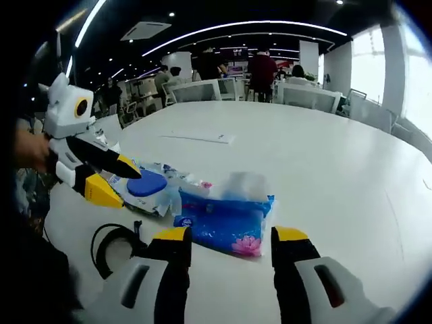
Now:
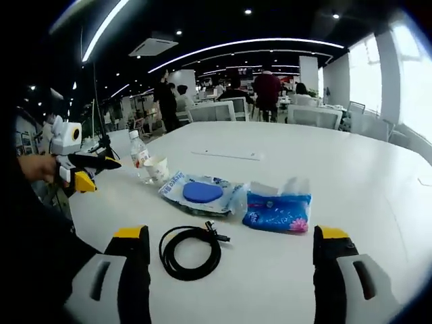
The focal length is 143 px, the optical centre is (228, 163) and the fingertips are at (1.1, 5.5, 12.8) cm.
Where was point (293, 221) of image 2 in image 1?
[239, 239]
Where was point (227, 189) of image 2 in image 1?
[171, 180]
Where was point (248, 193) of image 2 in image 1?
[180, 190]
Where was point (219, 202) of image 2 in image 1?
[156, 197]
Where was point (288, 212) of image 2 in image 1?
[233, 224]
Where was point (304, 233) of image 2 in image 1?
[254, 258]
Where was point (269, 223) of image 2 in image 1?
[206, 235]
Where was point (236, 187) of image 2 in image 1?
[179, 178]
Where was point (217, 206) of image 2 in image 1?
[151, 203]
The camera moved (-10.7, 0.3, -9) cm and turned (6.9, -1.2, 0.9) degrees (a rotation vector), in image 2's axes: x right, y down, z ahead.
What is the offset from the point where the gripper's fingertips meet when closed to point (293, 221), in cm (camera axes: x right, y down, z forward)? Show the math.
Same point in image 1: (239, 239)
Lens distortion: too large to triangulate
Estimated depth: about 23.7 cm
Right of the camera: about 12.5 cm
Down from the camera: about 11.0 cm
Offset = (right, down, depth) - fingertips = (12.5, 11.0, 23.7) - (1.1, 5.5, 12.8) = (11.4, 5.5, 10.9) cm
Between the fingers? no
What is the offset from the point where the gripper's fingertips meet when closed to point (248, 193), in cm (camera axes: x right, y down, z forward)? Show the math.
Same point in image 1: (180, 190)
Lens distortion: small
Without the rotation = (180, 190) rotated by (-6.9, 1.2, -0.9) degrees = (182, 209)
Shift in x = 182 - 248 = -66 px
Pixels from centre = 182 - 228 = -46 px
Depth = (focal length * move right - pixels from centre * move ahead) / shift = (143 * (-10.7) - (-46) * (-9)) / (-66) = (-1530.1 - 414) / (-66) = -1944.1 / (-66) = 29.5 cm
Right of the camera: about 4.3 cm
Down from the camera: about 6.2 cm
Offset = (right, down, depth) - fingertips = (4.3, 6.2, 29.5) - (1.1, 5.5, 12.8) = (3.2, 0.7, 16.7) cm
Between the fingers? no
